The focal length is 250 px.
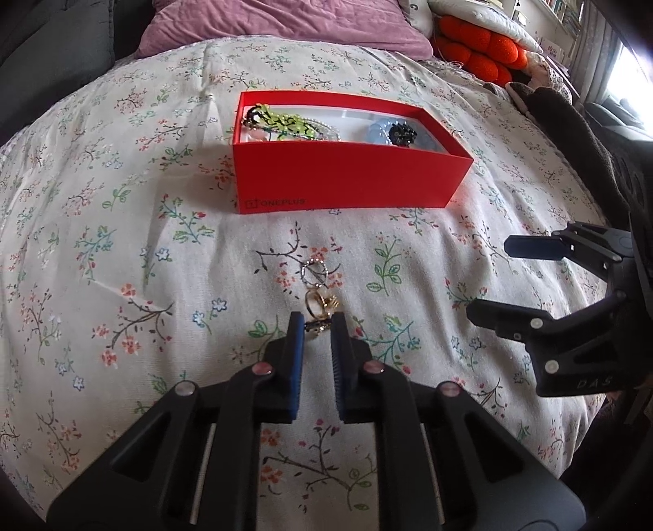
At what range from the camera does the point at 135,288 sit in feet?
0.400

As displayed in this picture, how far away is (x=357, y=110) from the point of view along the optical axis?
0.201 metres

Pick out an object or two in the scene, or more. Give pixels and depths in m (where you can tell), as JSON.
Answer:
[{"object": "flowered bedspread", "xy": [123, 229], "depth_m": 0.140}, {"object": "gold ring", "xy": [323, 304]}, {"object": "small dark trinket", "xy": [319, 326], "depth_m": 0.135}, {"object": "thin silver ring", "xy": [314, 272]}, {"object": "red box", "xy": [347, 180], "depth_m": 0.160}]

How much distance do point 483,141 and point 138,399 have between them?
49.5cm

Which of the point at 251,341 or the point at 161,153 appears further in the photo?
the point at 161,153

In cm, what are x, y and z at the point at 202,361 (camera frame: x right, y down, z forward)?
(-5.8, 5.4, 11.3)

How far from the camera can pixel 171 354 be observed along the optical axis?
10.9 centimetres

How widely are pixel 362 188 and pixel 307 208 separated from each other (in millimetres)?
41

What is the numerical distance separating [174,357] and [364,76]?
17.26 inches

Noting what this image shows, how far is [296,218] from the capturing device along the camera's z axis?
6.67 inches

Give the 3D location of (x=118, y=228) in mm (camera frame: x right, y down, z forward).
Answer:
(-143, -21, 140)

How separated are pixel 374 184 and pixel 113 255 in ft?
0.618

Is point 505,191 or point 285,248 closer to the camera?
point 285,248

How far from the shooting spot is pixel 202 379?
0.352 feet

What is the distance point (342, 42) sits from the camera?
1.515 feet

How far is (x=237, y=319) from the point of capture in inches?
5.10

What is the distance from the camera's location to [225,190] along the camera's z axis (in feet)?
0.583

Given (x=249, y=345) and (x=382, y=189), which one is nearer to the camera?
(x=249, y=345)
